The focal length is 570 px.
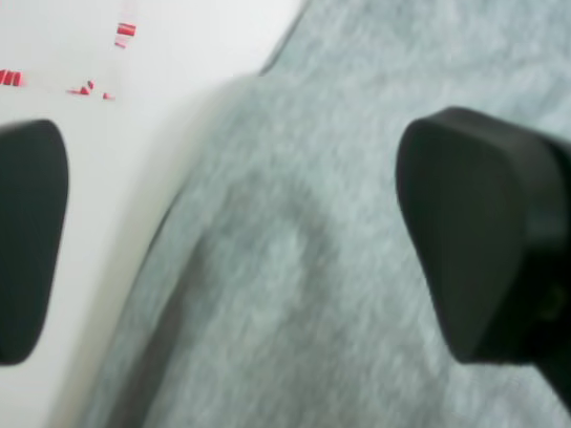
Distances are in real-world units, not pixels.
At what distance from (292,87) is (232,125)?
0.04 meters

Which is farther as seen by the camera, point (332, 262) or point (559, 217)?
point (332, 262)

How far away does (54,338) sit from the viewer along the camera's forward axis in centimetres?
25.4

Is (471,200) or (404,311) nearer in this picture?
(471,200)

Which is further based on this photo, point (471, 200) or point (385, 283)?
point (385, 283)

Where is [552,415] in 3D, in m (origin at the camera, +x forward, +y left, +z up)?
(0.264, -0.119, -0.090)

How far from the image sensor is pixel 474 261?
0.276ft

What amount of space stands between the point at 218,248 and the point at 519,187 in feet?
0.67

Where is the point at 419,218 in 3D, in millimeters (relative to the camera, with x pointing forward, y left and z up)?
(102, -23, -1)

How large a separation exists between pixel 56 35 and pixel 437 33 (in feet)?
0.67

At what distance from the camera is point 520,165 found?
7.5 cm

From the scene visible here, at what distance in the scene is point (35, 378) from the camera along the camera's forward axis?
249 mm

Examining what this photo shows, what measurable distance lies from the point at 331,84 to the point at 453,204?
0.706 feet

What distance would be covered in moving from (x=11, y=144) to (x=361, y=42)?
0.802ft

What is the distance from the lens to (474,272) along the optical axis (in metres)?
0.08

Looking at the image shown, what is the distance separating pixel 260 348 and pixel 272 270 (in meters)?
0.04

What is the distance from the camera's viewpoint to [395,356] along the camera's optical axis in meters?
0.27

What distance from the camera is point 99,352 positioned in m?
0.25

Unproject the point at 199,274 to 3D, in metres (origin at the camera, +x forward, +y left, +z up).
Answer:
(0.262, 0.040, -0.028)

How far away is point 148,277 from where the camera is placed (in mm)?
259

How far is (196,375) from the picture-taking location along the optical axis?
9.60 inches
